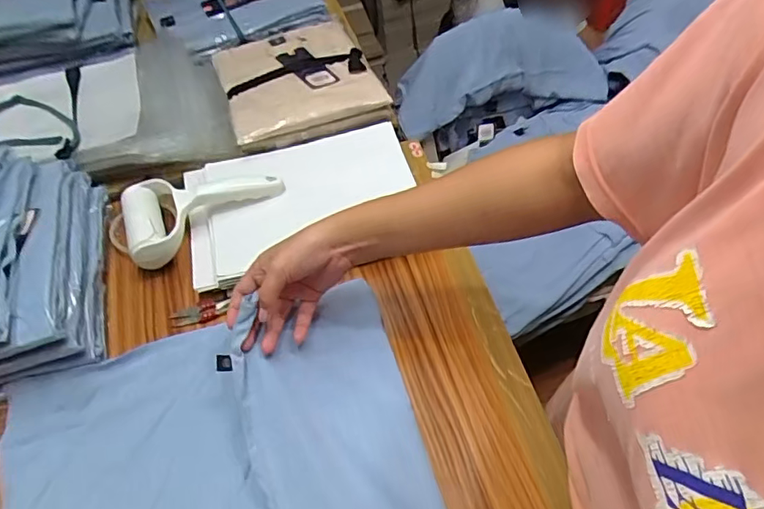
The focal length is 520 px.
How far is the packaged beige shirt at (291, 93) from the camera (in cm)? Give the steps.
Edge pixels: (233, 132), (386, 89)
Physical size ≈ 23.2 cm
Size in pixels = sqrt((386 - 233)^2 + (132 - 89)^2) = 159 px
Depth = focal length * physical size / size in pixels = 520 * 23.2 / 159 = 75.9 cm
